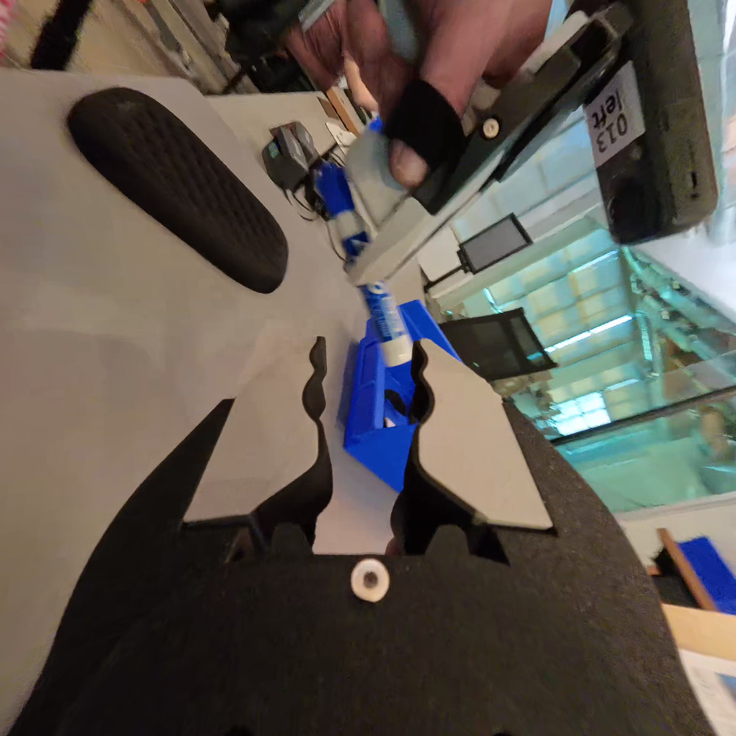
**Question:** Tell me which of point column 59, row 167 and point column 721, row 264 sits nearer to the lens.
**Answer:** Point column 59, row 167

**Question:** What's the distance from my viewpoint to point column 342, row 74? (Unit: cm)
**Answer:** Approx. 162.4 cm

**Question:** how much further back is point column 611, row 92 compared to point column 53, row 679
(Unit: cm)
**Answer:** Approx. 10.2 cm

